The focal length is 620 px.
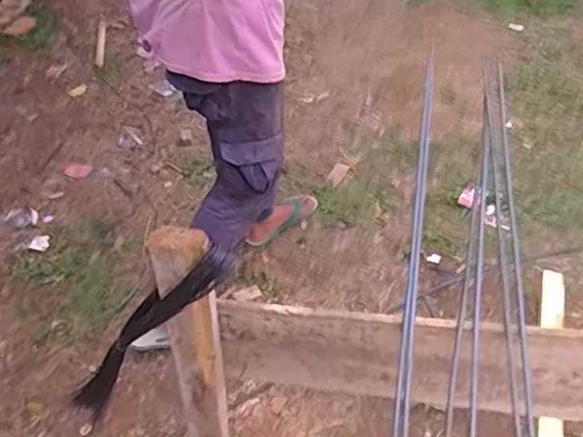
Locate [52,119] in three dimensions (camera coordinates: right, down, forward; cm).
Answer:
(-96.9, -40.3, 251.5)

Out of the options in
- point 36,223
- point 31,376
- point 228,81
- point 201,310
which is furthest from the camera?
point 36,223

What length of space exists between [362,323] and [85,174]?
1.736 m

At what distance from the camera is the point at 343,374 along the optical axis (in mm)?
811

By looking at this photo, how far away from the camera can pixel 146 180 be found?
2.225 meters

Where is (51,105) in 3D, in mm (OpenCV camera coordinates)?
(-1010, -473, 2603)

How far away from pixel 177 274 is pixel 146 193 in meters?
1.580

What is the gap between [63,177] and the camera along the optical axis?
2.222 meters

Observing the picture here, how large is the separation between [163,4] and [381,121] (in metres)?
1.283

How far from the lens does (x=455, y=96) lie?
96.82 inches

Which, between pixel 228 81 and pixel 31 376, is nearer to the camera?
pixel 228 81

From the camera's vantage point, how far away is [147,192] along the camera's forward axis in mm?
2177

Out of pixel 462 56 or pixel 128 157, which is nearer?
pixel 128 157

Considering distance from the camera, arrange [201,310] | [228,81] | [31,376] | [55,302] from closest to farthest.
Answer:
[201,310] → [228,81] → [31,376] → [55,302]

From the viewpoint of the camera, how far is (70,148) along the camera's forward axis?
2356mm

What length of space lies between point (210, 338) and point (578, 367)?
43.3cm

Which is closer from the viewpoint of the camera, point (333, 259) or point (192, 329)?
point (192, 329)

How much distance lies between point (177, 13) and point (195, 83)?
13.7 centimetres

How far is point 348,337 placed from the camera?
2.446 ft

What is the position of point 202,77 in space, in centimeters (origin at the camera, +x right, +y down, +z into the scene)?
(-17.8, -28.1, 124.0)

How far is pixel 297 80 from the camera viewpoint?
102.50 inches

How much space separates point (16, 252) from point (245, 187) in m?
1.009

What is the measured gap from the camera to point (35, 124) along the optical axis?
2.480 metres
